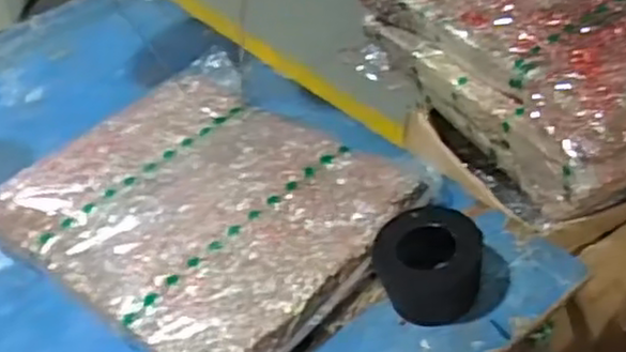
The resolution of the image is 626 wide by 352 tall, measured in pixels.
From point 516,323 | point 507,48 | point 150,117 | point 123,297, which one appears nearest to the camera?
point 516,323

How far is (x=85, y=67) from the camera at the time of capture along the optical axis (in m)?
1.451

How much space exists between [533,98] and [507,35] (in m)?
0.130

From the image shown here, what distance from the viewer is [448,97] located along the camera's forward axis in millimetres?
1082

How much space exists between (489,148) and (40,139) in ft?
2.330

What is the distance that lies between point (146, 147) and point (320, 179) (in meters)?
0.270

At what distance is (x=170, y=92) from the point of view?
1.199 m

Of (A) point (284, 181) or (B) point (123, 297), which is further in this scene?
(A) point (284, 181)

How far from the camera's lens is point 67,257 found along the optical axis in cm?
95.8

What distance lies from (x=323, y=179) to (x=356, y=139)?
0.515 feet

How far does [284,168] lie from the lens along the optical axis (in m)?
0.999

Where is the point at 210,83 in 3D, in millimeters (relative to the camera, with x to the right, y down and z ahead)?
(-152, -141, 1221)

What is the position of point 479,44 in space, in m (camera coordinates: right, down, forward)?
(0.224, -0.177, 0.995)

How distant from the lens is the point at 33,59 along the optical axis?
151.8 centimetres

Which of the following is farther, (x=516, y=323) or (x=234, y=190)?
(x=234, y=190)

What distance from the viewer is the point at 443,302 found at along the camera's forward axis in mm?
796

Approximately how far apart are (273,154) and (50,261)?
0.294m

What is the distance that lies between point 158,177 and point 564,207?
52.3cm

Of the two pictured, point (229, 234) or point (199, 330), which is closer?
point (199, 330)

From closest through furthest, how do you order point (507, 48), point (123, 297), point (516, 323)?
point (516, 323) → point (123, 297) → point (507, 48)

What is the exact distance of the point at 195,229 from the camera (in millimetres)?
934

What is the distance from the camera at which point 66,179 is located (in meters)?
1.084

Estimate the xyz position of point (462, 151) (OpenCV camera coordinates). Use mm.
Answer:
(260, -43, 1286)
